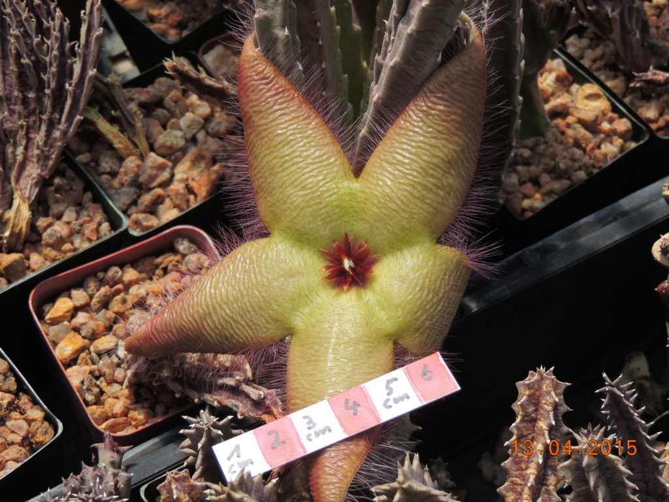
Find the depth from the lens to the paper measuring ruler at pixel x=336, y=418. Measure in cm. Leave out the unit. 23.4
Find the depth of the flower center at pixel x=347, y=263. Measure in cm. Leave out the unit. 25.0
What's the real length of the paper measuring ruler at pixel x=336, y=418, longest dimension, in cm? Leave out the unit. 6.0
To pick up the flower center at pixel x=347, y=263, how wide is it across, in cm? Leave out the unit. 1.3
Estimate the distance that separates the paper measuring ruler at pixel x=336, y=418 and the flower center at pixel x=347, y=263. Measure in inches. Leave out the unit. 1.6
